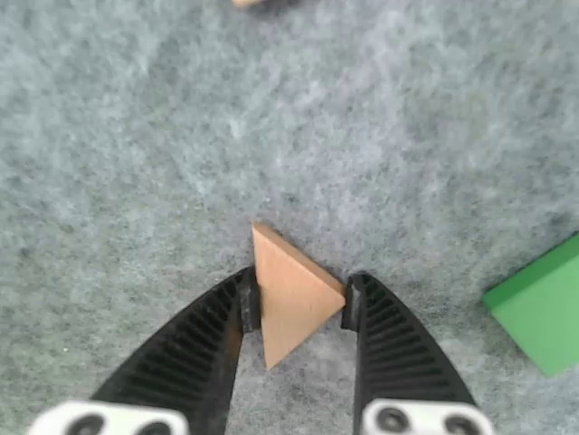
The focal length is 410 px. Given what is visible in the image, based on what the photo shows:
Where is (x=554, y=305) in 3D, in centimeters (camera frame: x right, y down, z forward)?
(7.4, 2.5, 11.8)

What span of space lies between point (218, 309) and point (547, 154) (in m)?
0.093

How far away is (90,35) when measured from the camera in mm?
93

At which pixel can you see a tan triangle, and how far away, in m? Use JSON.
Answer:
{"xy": [285, 288], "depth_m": 0.113}

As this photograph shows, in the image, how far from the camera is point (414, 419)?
71mm

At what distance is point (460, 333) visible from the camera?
0.130 m

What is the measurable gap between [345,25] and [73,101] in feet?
0.220

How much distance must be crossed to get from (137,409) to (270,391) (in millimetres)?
77

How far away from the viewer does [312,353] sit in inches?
5.34

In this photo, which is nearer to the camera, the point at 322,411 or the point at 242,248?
the point at 242,248

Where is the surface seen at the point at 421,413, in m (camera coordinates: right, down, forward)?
(0.022, 0.035, 0.072)

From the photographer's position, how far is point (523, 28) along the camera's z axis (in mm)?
91

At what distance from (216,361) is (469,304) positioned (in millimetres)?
79

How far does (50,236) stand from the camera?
11.6 centimetres

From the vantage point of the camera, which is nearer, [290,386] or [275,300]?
[275,300]

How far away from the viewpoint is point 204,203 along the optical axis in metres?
0.111

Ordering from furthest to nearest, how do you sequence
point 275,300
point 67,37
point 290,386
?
point 290,386
point 275,300
point 67,37

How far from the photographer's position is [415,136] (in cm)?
10.2
